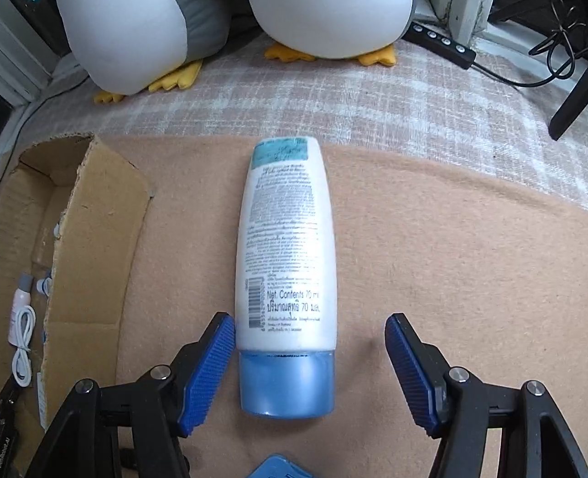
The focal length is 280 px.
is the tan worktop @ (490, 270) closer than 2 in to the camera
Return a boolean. False
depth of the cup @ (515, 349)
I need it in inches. No cup in view
